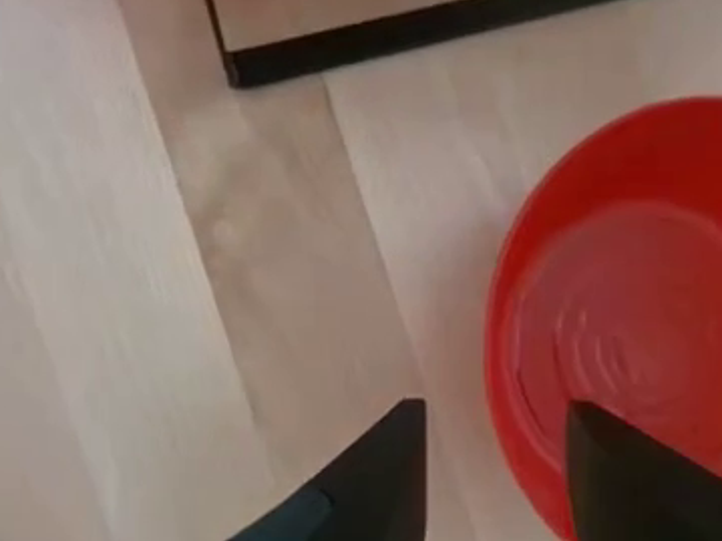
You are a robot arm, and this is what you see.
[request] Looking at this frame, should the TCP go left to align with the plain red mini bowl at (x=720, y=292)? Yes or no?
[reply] No
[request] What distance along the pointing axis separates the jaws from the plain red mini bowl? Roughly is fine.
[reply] That'd be 10 cm.
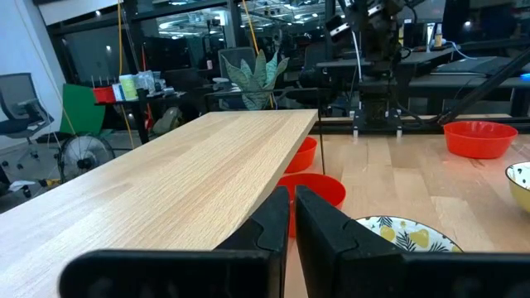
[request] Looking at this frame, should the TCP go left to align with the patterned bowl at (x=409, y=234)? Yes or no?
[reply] No
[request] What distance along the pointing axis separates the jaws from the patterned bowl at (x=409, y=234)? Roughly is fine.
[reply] That'd be 15 cm.
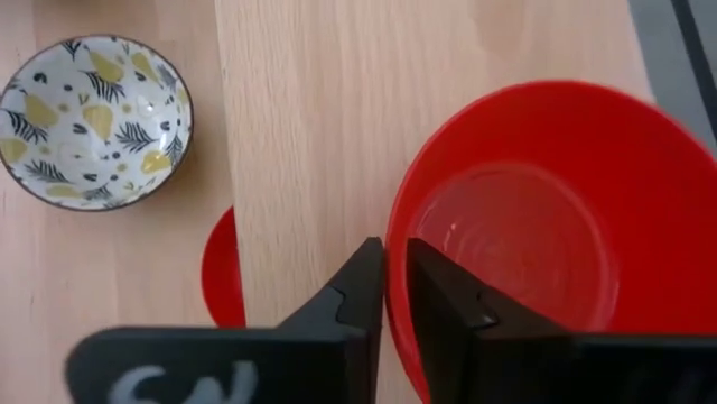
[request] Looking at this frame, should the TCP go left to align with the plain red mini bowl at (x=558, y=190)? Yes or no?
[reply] No
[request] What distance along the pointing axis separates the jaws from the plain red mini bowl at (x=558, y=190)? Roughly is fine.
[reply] That'd be 4 cm.
